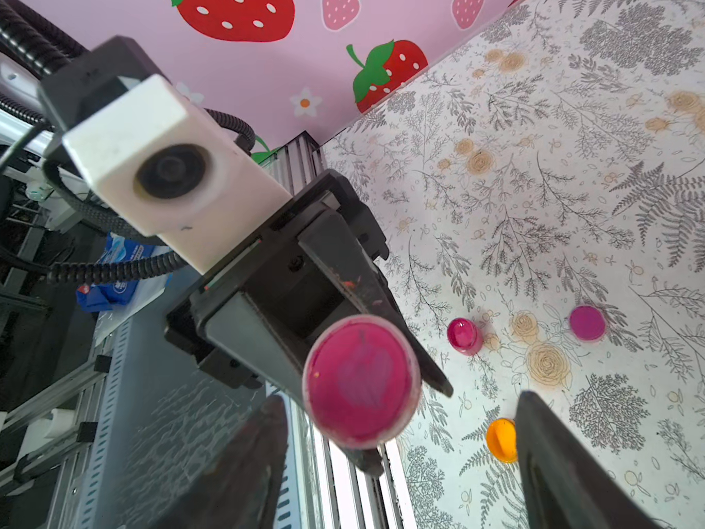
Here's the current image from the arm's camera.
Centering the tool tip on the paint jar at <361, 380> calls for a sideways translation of 1.1 centimeters to the left.
